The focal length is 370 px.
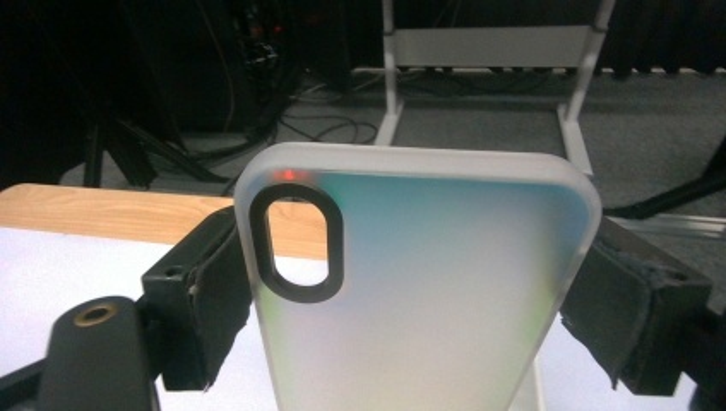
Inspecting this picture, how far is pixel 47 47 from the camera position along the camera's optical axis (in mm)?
1133

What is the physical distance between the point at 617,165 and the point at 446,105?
763mm

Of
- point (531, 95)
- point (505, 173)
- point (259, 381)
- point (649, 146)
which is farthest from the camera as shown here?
point (531, 95)

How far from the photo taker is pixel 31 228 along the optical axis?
457 millimetres

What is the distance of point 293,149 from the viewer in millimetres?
65

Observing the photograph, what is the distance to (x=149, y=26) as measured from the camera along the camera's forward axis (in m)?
1.25

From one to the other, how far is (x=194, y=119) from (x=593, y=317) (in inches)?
67.32

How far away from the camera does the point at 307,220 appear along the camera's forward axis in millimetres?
433

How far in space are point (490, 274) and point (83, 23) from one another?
61.87 inches

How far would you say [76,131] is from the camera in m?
1.33

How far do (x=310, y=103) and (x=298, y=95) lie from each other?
13.0 centimetres

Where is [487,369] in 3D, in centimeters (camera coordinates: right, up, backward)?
(2.9, -3.9, -8.7)

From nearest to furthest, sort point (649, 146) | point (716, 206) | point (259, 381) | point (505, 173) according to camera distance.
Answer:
1. point (505, 173)
2. point (259, 381)
3. point (716, 206)
4. point (649, 146)

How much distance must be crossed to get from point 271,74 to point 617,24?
161.2 cm

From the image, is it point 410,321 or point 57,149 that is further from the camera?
point 57,149

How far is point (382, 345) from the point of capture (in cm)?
8.4

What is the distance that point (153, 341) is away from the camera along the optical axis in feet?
0.22

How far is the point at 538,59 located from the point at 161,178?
1610 millimetres

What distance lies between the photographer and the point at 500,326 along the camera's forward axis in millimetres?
80

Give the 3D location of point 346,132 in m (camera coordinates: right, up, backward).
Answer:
(-0.071, 0.328, -1.700)

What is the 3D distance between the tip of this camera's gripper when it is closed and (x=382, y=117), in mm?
1711

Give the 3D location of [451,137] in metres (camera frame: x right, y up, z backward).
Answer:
(0.384, 0.289, -1.607)

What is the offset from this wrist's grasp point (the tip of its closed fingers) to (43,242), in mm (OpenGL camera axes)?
(-367, -36, -303)

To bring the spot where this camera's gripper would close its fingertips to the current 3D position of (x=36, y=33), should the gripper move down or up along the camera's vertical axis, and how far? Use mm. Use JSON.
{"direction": "up", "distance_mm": 515}

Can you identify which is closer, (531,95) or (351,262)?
(351,262)

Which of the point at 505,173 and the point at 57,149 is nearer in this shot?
the point at 505,173

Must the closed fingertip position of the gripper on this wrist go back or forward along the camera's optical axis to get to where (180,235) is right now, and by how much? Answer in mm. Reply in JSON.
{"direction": "forward", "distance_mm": 321}
